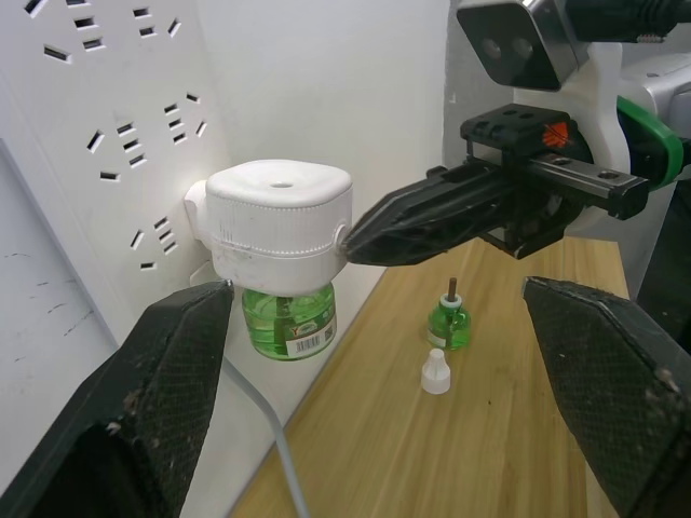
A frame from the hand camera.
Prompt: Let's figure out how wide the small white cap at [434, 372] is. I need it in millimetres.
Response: 24 millimeters

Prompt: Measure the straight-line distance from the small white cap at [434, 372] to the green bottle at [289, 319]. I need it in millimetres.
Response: 225 millimeters

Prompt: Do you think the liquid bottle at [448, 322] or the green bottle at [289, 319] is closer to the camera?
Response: The green bottle

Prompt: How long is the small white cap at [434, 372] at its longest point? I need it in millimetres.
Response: 42 millimeters

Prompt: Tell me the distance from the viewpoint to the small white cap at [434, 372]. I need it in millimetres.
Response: 372 millimeters

